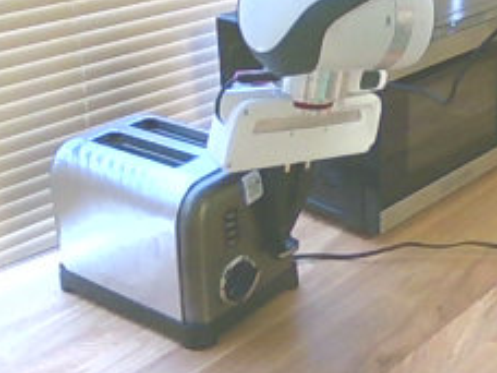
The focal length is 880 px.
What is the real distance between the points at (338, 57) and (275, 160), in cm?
18.3
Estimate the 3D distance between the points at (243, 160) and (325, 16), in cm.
22.8
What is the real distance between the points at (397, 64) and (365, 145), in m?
0.190
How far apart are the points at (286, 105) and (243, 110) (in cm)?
5.1
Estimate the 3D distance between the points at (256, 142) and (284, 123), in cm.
3.7
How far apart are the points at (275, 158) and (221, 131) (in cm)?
6.8
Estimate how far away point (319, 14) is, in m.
0.674
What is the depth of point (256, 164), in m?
0.874
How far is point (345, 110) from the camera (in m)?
0.925
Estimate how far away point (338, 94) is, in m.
0.872
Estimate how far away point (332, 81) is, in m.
0.855
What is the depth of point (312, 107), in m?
0.873
